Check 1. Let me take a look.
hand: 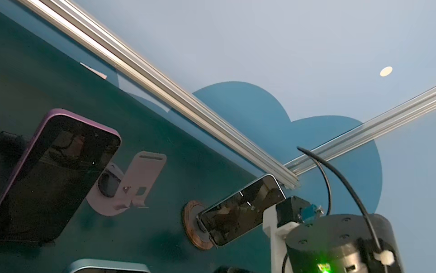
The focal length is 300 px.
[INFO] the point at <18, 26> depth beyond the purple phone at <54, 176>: 17.8 centimetres
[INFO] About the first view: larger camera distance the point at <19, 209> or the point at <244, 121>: The point at <244, 121>
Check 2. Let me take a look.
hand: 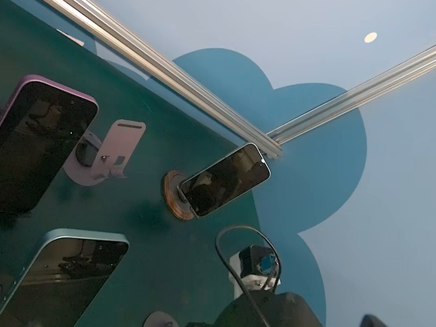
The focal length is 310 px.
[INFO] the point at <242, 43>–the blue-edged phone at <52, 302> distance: 50.4 centimetres
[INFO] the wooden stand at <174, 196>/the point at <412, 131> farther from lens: The point at <412, 131>
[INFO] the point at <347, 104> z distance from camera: 78.1 centimetres
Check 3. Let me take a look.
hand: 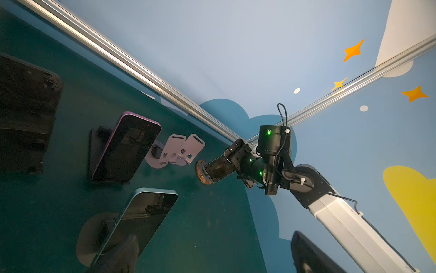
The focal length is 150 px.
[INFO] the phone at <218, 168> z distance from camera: 51.1 centimetres
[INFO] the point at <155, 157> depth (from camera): 42.5 centimetres
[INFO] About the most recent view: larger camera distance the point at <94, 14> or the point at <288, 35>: The point at <288, 35>
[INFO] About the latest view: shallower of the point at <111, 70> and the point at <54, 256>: The point at <54, 256>
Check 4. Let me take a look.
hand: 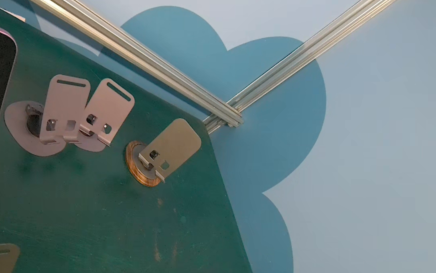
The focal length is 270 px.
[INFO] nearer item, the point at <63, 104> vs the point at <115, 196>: The point at <63, 104>
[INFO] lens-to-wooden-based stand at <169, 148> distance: 45.8 centimetres
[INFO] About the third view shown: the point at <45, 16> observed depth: 28.5 centimetres
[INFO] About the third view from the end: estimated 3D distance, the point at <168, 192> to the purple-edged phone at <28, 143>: 29.3 centimetres
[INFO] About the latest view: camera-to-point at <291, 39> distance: 73.2 centimetres
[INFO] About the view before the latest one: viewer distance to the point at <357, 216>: 25.1 centimetres
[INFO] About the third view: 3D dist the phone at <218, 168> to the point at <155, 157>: 20.2 centimetres
